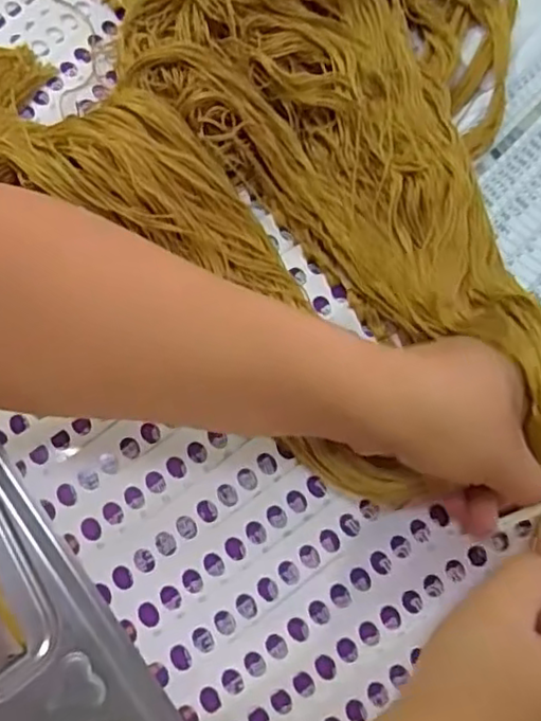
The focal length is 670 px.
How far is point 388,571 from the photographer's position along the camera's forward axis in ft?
1.185

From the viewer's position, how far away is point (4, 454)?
0.350 m

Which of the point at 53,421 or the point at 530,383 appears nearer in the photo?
the point at 530,383

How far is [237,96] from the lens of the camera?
0.377 metres

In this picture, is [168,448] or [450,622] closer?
[450,622]

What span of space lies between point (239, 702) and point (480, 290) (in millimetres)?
242

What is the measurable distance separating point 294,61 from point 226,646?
0.328 metres

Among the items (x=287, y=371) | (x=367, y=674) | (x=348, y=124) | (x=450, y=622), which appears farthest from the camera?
(x=348, y=124)

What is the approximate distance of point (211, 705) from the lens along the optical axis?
334 millimetres

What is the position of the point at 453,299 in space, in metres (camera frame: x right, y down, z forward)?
(0.095, -0.033, 0.371)

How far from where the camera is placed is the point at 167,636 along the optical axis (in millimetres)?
340

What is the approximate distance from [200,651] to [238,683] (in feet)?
0.077

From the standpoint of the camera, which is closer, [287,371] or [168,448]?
[287,371]

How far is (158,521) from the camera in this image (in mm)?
352

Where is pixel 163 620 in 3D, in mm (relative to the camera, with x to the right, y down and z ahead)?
(-56, 130, 341)

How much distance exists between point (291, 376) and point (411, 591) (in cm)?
15.0

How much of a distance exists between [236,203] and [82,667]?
0.828 feet

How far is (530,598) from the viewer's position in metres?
0.310

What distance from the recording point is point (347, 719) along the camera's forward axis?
340 mm

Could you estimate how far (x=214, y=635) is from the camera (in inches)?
13.52

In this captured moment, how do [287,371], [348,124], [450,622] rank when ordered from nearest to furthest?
[287,371] < [450,622] < [348,124]

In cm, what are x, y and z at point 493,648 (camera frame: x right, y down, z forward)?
(9.0, 11.9, 30.1)

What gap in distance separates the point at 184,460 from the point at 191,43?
0.236m
